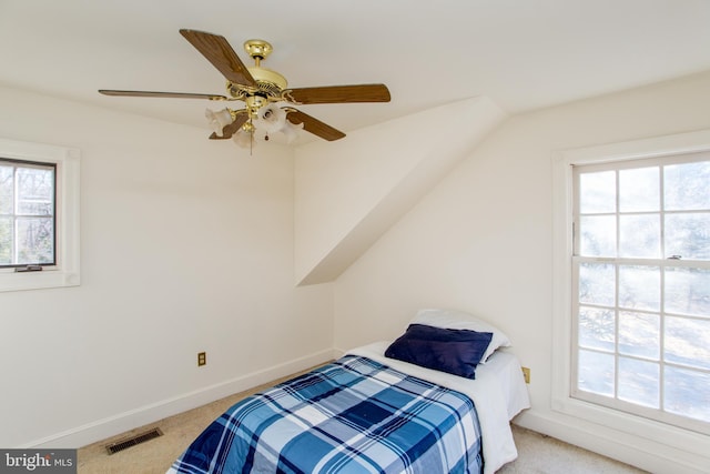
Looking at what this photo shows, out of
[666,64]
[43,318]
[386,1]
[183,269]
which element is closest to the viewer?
[386,1]

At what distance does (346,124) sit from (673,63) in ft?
6.56

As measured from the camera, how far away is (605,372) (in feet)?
7.37

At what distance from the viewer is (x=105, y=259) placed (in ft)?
7.75

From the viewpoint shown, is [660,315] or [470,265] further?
[470,265]

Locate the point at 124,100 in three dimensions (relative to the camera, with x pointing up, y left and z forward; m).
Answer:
(0.89, 1.50, 2.23)

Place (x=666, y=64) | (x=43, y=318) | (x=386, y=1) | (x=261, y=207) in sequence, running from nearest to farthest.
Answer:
(x=386, y=1)
(x=666, y=64)
(x=43, y=318)
(x=261, y=207)

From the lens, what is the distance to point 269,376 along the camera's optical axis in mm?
3277

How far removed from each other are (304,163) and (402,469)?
2.70 meters

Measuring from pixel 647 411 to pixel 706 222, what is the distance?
3.84 feet

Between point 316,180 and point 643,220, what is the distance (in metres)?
2.49

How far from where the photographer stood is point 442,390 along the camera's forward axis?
1999mm

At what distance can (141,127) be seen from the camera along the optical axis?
2486mm

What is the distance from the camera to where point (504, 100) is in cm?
224

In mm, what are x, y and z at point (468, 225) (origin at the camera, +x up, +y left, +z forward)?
(89, -912, 2746)

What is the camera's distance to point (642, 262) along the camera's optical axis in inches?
83.0

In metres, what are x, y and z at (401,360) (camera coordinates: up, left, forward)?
(-0.86, -0.32, 2.40)

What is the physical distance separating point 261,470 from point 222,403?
1572 mm

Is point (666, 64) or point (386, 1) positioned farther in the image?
point (666, 64)

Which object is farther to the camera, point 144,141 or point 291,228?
point 291,228

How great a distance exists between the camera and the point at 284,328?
342cm

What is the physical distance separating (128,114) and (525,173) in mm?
2869

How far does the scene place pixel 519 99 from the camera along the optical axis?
2229mm
